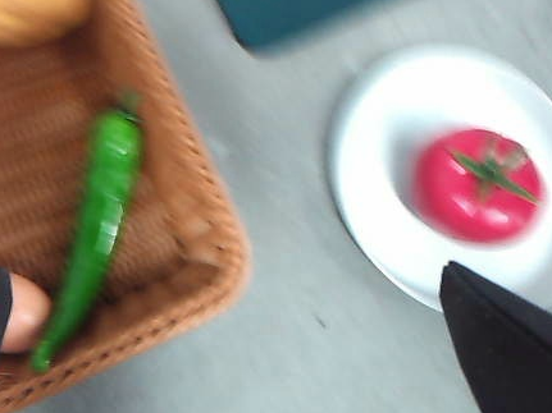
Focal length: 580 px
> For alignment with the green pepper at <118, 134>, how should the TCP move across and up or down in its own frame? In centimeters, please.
Left by 7.2 centimeters / down by 5.6 centimeters
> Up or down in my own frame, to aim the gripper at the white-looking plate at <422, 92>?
Down
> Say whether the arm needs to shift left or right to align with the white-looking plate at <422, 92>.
Right
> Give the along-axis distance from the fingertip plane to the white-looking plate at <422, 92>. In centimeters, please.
32.4 centimeters
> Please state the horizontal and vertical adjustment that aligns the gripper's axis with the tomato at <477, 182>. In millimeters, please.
Right by 154 millimeters / down by 80 millimeters
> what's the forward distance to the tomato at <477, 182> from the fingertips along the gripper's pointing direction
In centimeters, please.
22.7 centimeters
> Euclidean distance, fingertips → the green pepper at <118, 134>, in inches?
10.4 inches
